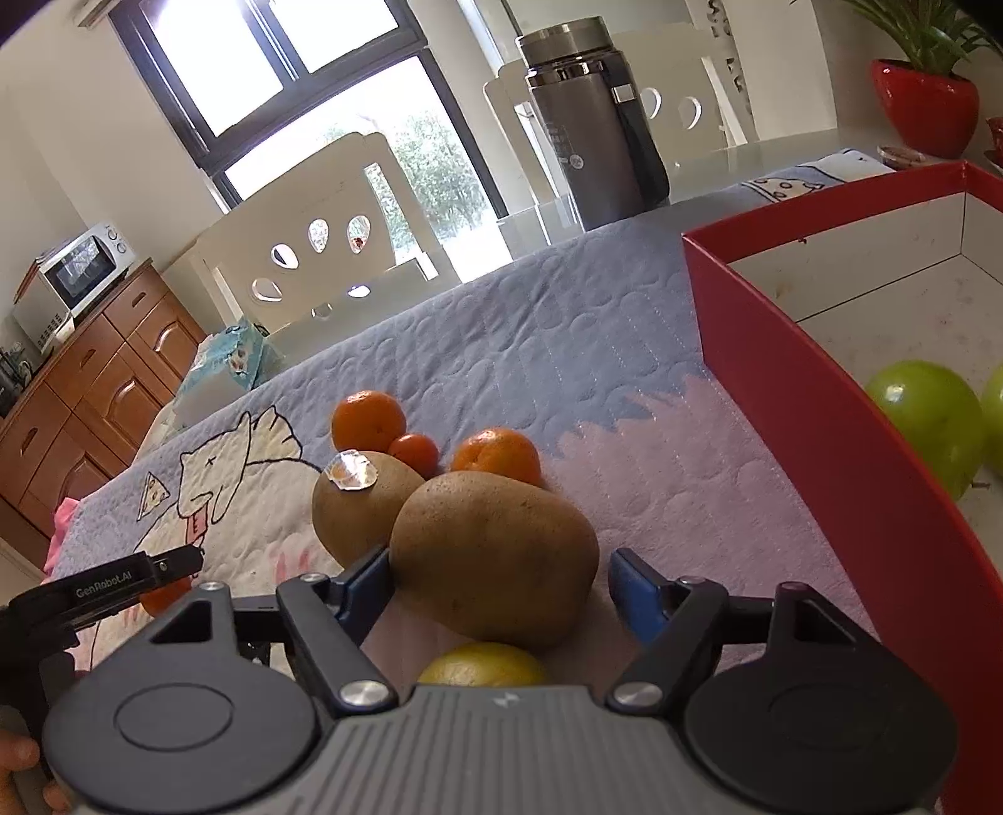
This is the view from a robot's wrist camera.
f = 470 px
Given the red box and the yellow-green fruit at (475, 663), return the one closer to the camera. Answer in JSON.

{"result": "yellow-green fruit"}

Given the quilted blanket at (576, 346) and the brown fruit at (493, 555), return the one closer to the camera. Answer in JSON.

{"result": "brown fruit"}

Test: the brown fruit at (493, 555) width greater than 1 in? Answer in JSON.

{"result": true}

